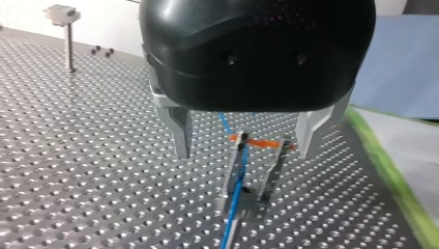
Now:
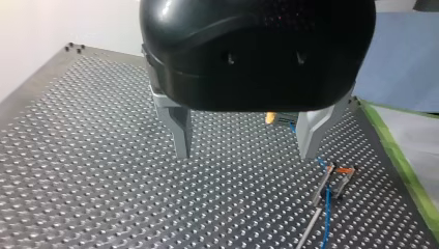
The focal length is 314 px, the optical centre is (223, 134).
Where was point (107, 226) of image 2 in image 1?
out of view
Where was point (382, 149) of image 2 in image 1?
[365, 156]
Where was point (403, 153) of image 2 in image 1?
[392, 159]
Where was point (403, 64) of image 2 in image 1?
[390, 64]
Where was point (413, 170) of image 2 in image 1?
[405, 179]
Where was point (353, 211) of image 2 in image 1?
[318, 233]
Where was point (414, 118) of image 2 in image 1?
[405, 123]
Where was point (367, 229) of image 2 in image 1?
out of view
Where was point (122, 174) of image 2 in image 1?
out of view
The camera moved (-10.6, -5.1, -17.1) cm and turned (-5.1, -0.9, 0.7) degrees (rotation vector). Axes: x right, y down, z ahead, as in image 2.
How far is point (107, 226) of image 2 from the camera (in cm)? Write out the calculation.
In image 1: out of view, so can't triangulate
Depth by eye ≈ 42.5 cm
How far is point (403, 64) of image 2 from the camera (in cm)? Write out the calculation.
In image 1: (390, 64)
Lens distortion: small
Without the rotation = (390, 64) rotated by (5.1, 0.9, -0.7) degrees = (400, 31)
Shift in y = 31 - 64 = -33 px
Pixels from centre = 31 - 134 = -103 px
Depth = (focal length · move down - pixels from centre · move ahead) / shift = (314 · (-5.1) - (-103) · (-17.1)) / (-33) = (-1601.4 - 1761.3) / (-33) = -3362.7 / (-33) = 101.9 cm
